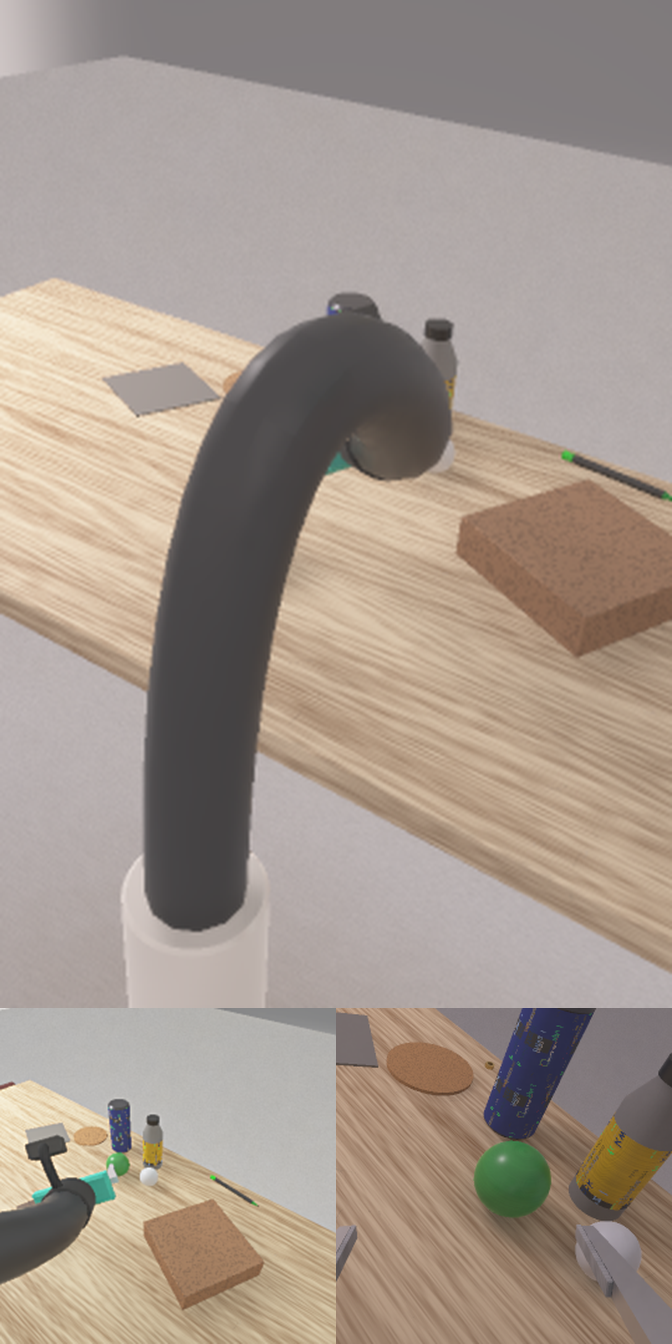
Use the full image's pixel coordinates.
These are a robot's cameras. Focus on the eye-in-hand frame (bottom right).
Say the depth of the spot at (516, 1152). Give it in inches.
About 11.6 in.
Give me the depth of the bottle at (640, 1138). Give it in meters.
About 0.304 m.
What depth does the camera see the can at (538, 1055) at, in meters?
About 0.334 m.
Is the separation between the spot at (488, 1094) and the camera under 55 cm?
Yes.
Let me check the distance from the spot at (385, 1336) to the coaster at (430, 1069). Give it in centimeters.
About 28.0 cm.
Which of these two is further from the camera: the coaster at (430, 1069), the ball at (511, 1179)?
The coaster.
